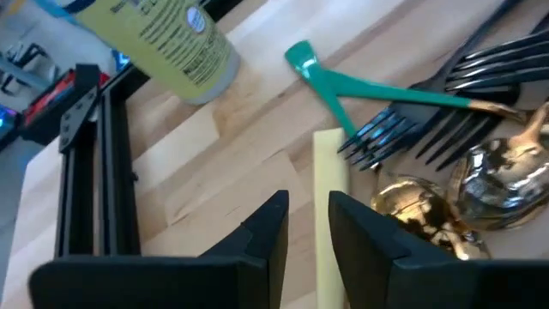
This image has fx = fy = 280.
What depth would a depth sensor at the camera report for the pale yellow strip at (330, 172)?

approx. 6.2 inches

How far does the spray bottle at (163, 39) lie from the point of view of this shot?

approx. 7.4 inches

If I'm looking through this camera, how far away is the surface at (202, 265)?

approx. 1.4 inches

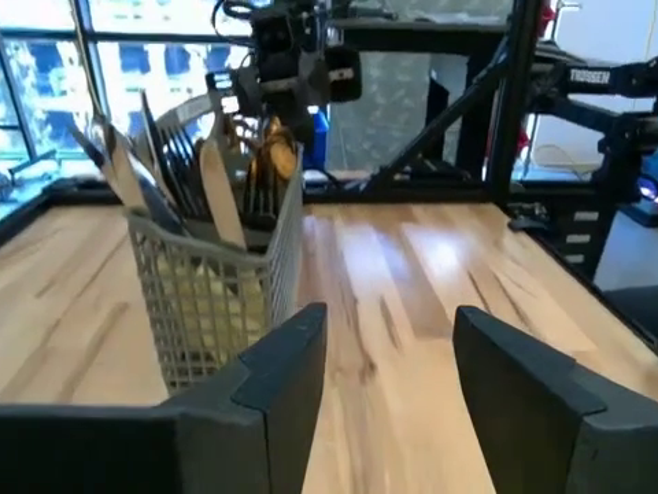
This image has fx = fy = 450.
What depth would a depth sensor at the camera report for the surface at (444, 413)?

approx. 13.6 inches

How far does the surface at (531, 247) lie from the point of view of this shot?

approx. 23.8 inches

If I'm looking through this camera, how far away is the surface at (362, 140)?

approx. 96.4 inches

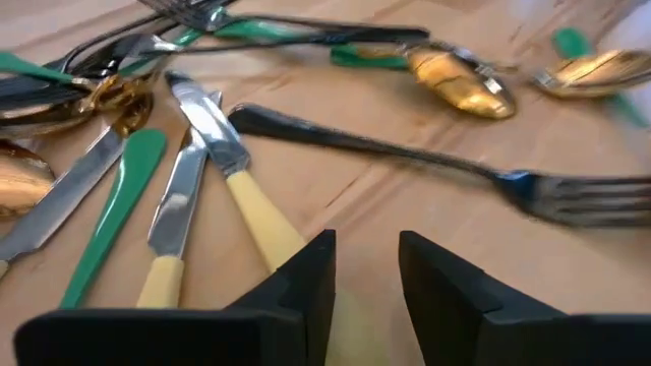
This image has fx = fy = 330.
What depth would a depth sensor at the camera report for the surface at (585, 234)?

approx. 5.2 inches

How far does the cream-handled knife at (239, 183) lie from the point of view of this shot?

approx. 5.8 inches

If I'm looking through this camera, how far away is the dark fork at (409, 156)?

approx. 6.0 inches

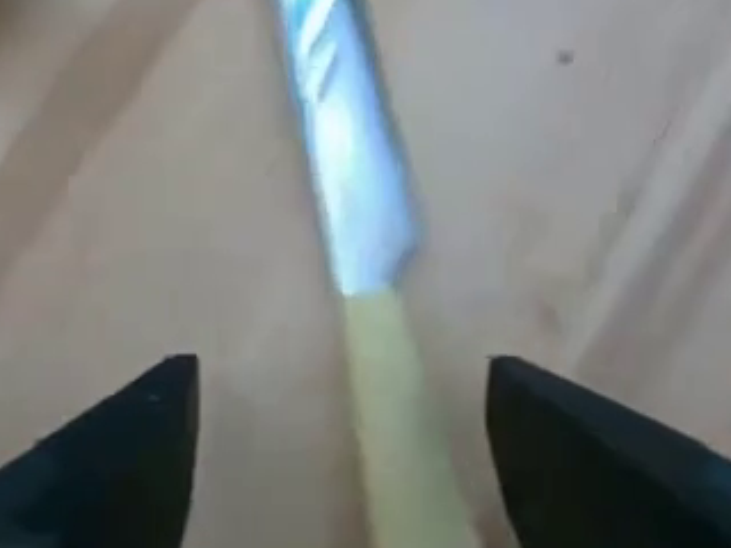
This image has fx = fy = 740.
What depth would a depth sensor at the camera report for the surface at (46, 87)?

approx. 5.4 inches

How far does the cream-handled knife at (355, 281) lie from the point of view of this shot?

approx. 5.2 inches

If I'm looking through this camera, how far away is the surface at (177, 261)?

approx. 5.2 inches

